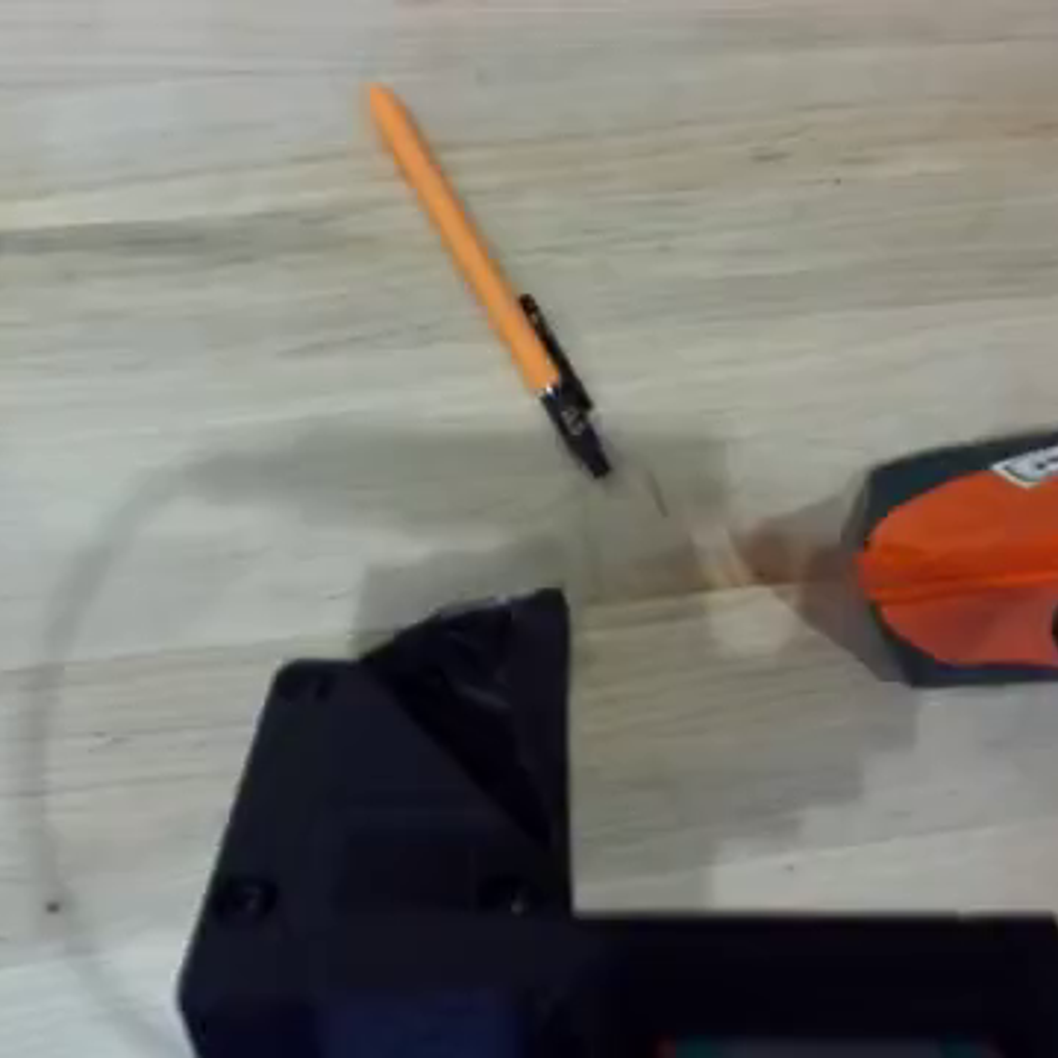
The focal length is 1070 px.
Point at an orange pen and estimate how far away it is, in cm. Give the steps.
Position in the image: (518, 324)
Edge pixels: (379, 85), (606, 473)
Apparent size = √((606 - 379)² + (473 - 85)²) = 450 px
Actual size ≈ 14.5 cm
Depth = focal length · actual size / apparent size = 1070 · 14.5 / 450 = 34.5 cm
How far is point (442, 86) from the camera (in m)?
0.353
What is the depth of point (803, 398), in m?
0.366
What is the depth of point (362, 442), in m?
0.348
